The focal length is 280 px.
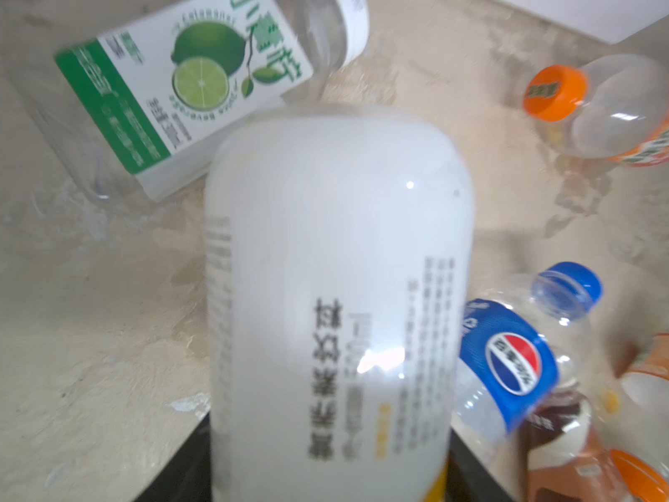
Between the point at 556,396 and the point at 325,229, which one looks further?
the point at 556,396

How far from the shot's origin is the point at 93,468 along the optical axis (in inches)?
5.33

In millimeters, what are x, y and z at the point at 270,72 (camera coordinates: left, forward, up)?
(30, 126, 77)

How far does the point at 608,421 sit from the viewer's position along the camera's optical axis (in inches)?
9.63

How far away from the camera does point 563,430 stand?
7.29 inches

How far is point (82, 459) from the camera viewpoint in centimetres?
13.4

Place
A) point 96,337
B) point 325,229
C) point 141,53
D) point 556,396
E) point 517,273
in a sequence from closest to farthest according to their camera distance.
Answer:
point 325,229 < point 141,53 < point 96,337 < point 556,396 < point 517,273

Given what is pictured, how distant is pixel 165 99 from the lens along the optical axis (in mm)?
113

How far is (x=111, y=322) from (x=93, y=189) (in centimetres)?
6.5

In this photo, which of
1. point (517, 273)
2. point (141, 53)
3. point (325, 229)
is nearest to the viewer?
point (325, 229)

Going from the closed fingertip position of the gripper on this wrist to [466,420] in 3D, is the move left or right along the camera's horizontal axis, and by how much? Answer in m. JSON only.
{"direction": "right", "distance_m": 0.066}

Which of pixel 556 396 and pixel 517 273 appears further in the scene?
pixel 517 273

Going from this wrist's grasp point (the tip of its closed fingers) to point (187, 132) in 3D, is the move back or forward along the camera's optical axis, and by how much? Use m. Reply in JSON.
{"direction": "forward", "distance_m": 0.020}

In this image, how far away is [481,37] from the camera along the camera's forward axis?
0.715ft

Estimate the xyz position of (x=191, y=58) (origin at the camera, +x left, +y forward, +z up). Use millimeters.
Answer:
(63, 117, 78)

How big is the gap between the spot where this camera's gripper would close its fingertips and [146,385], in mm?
106

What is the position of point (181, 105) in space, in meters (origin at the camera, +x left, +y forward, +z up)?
(0.066, 0.115, 0.058)

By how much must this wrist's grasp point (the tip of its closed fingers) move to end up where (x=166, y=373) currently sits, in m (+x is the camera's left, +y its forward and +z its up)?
(0.084, 0.051, -0.012)

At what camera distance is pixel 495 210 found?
0.216 metres

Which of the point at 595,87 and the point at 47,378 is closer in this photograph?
the point at 47,378

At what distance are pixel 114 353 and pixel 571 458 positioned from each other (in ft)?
0.886

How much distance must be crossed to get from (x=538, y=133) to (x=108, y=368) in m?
0.328

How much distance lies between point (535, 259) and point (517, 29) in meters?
0.174

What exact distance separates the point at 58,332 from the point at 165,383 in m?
0.056

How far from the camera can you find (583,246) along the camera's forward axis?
0.796ft

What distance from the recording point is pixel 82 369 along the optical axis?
13.5 centimetres

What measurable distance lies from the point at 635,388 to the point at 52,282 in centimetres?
40.4
